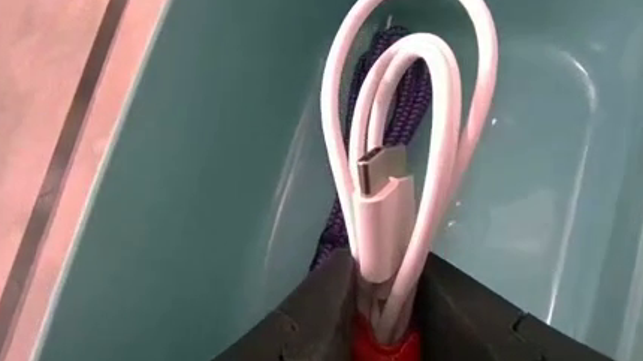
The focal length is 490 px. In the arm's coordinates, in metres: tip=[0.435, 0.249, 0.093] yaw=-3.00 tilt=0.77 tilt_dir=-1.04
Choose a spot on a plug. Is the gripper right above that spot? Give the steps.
Plug: at (382, 189)
Spot straight below the gripper: (385, 271)
Error right in the image ~ 0.007 m
Error up in the image ~ 0.010 m
Image right, in the arm's axes = (cos(yaw), sin(yaw)) = (cos(-3.00), sin(-3.00)) = (-0.990, -0.141)
Image up, in the arm's axes = (-sin(yaw), cos(yaw)) = (0.141, -0.990)
Move = error right * image right + error up * image up = 0.007 * (-0.990, -0.141) + 0.010 * (0.141, -0.990) = (-0.006, -0.011) m
Target = tip + move = (0.435, 0.249) + (-0.006, -0.011) = (0.429, 0.238) m
Distance to move = sqrt((-0.006)**2 + (-0.011)**2) = 0.013 m
Lined up (within 0.02 m)? 0.013 < 0.02, so yes
